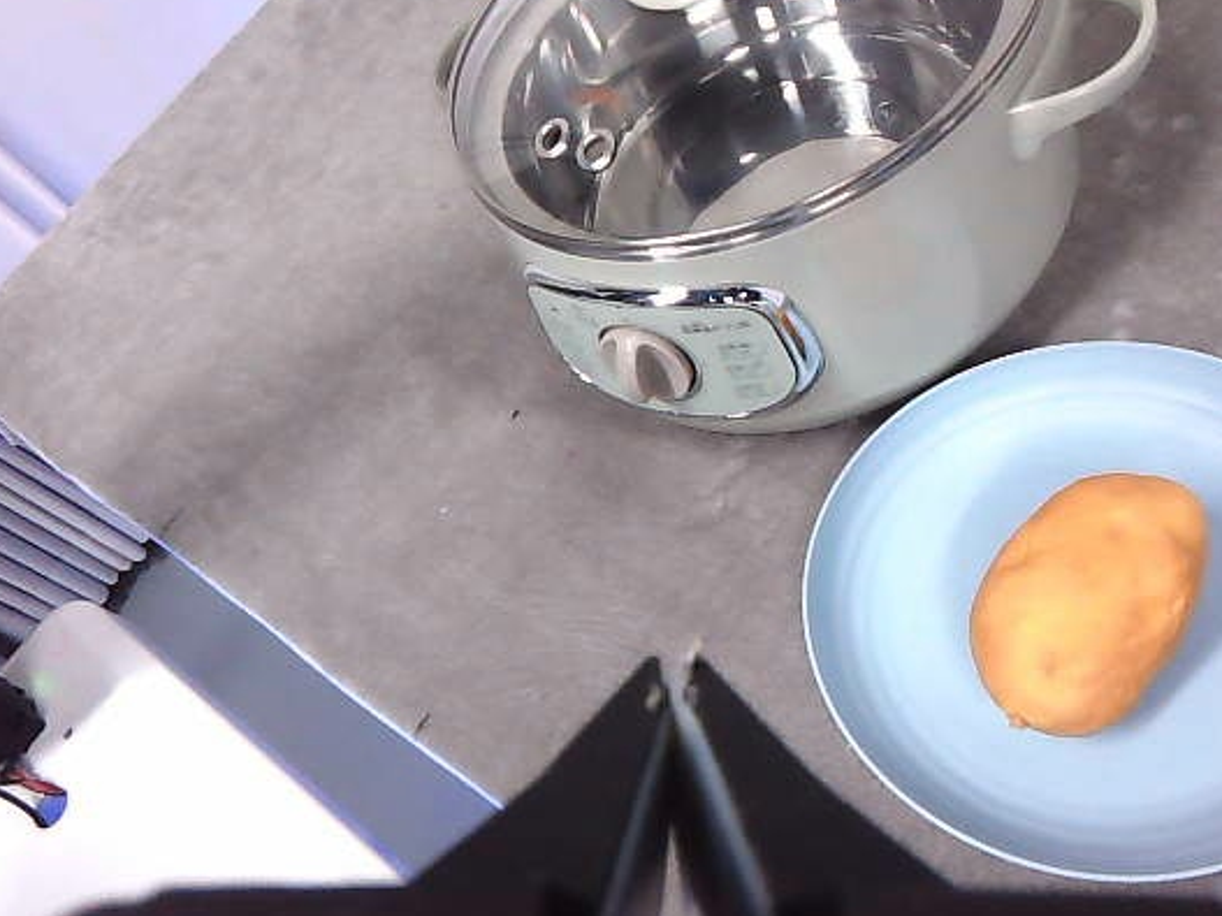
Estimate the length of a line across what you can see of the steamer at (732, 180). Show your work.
Real span ≈ 23.4 cm
Edges: (469, 180), (1074, 180)
Span in the image = 1074 - 469 = 605 px
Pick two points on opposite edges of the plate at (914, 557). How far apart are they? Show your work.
Real span ≈ 19.7 cm
Edges: (1100, 342), (1100, 880)
Span in the image = 880 - 342 = 538 px
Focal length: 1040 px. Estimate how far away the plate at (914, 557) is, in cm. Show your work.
Depth = focal length · real span / span in the image = 1040 · 19.7 / 538 = 38.1 cm
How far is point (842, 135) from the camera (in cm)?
50.6
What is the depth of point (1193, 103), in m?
0.476
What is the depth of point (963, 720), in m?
0.375
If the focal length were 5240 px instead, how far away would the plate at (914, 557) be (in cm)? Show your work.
Depth = focal length · real span / span in the image = 5240 · 19.7 / 538 = 191.9 cm
